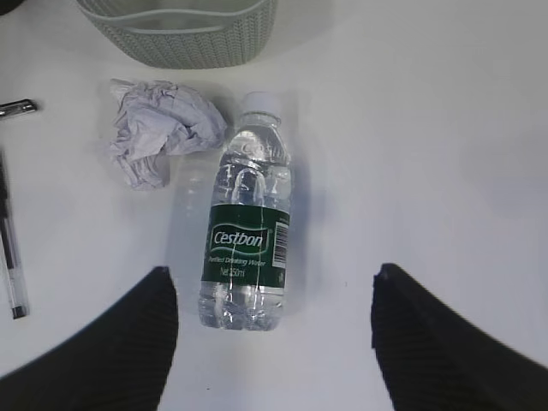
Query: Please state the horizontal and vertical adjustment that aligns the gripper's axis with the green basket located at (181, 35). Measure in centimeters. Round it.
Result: left: 6; up: 5
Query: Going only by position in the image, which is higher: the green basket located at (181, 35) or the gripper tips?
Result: the green basket located at (181, 35)
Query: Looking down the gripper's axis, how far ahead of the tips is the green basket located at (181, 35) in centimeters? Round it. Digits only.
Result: 23
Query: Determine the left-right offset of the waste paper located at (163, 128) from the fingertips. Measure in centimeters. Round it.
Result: left: 8
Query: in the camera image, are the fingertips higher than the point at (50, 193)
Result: no
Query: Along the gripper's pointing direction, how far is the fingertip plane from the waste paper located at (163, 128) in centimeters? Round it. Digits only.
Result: 21
